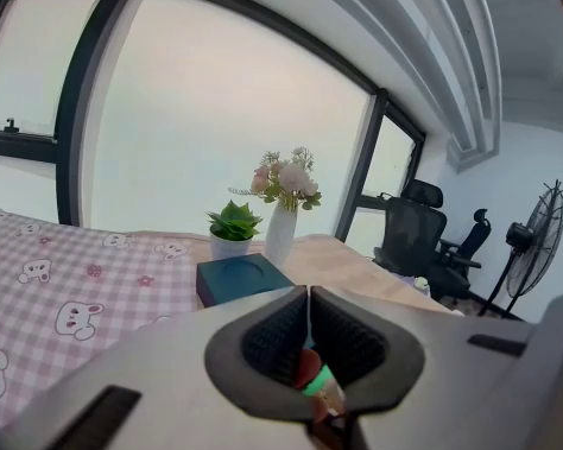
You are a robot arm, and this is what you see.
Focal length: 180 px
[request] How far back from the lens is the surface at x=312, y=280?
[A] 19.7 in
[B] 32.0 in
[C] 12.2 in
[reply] A
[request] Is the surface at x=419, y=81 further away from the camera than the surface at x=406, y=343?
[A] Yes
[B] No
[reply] A
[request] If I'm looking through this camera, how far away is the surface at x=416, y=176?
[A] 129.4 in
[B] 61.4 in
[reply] B
